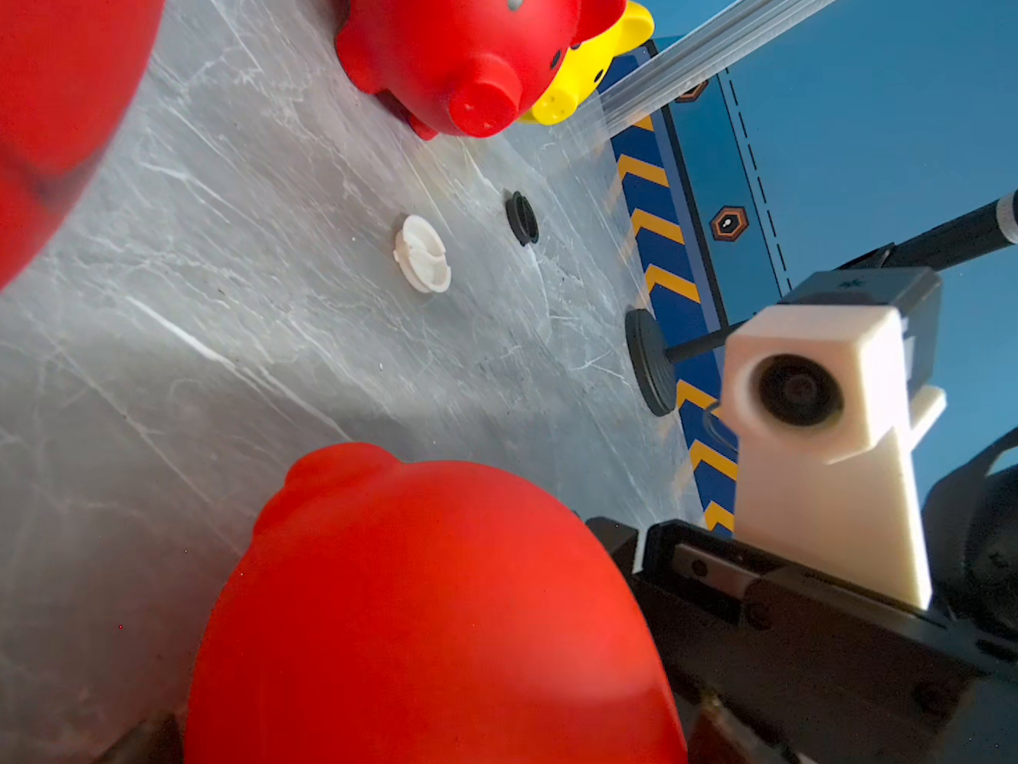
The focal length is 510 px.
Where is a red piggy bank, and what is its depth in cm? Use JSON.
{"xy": [436, 745], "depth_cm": 7.2}
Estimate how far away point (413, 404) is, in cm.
22.6
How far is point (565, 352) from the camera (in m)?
0.390
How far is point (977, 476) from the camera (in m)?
0.184
